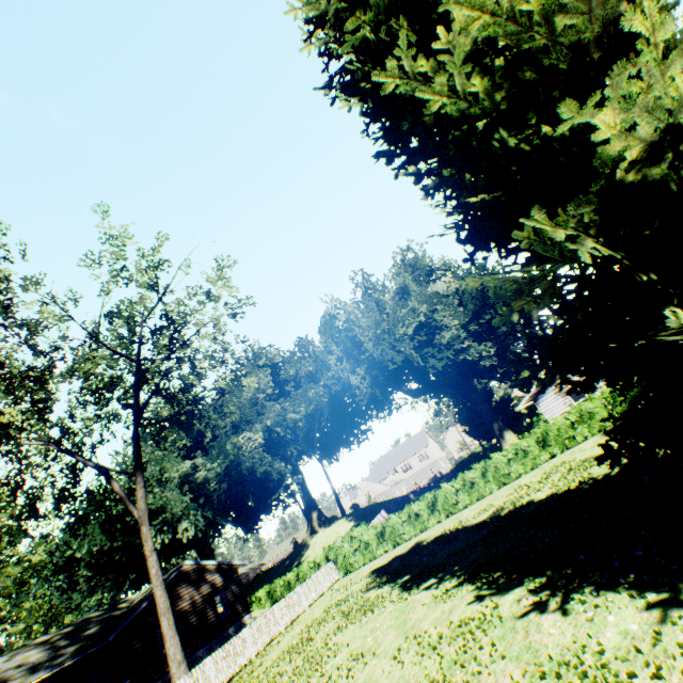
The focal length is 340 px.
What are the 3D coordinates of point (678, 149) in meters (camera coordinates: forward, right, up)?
(5.64, 5.56, 3.16)

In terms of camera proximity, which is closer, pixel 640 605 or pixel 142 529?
pixel 640 605

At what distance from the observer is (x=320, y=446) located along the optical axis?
50.2 meters

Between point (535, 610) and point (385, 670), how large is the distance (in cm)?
390

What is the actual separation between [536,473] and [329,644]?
1460 centimetres

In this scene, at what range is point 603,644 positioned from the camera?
4.97 m

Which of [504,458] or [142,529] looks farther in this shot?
[504,458]

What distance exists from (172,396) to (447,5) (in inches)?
838

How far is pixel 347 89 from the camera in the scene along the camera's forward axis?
1172 cm

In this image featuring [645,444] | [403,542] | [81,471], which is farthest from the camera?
[403,542]

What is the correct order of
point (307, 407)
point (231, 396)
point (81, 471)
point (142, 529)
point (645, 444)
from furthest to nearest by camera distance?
point (231, 396) > point (307, 407) > point (81, 471) > point (142, 529) > point (645, 444)

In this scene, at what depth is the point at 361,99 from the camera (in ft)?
33.0

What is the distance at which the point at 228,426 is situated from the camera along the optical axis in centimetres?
4562

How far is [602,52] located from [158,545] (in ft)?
134

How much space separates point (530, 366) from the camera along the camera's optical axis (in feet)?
27.5

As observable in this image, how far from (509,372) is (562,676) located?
40637 millimetres

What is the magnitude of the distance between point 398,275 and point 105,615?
135 feet

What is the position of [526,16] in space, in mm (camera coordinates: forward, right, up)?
(7152, 3878, 6806)

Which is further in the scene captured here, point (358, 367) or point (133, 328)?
point (358, 367)

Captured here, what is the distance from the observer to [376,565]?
22.4 metres

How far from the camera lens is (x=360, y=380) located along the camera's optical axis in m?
34.8

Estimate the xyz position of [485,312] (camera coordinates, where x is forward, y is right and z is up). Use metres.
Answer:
(33.09, 13.91, 2.84)

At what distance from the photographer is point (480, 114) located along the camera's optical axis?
24.6ft
